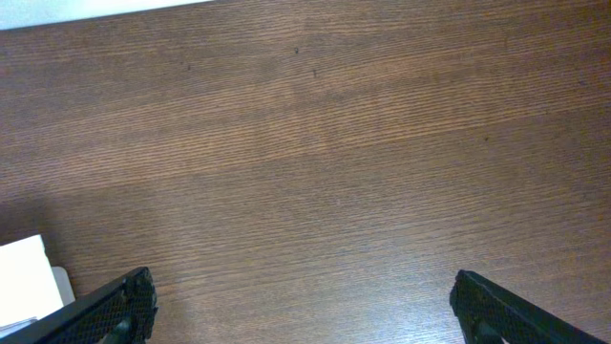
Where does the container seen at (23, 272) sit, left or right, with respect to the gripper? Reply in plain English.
Aligning the TCP with the container seen at (23, 272) requires a shift to the left.
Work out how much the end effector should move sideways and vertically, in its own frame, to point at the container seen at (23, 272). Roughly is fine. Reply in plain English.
To center the container seen at (23, 272) on the tool axis, the gripper moves 20 centimetres to the left and 9 centimetres down.
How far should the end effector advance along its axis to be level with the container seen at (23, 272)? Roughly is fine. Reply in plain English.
The along-axis distance from the fingertips to the container seen at (23, 272) works out to 10 centimetres.
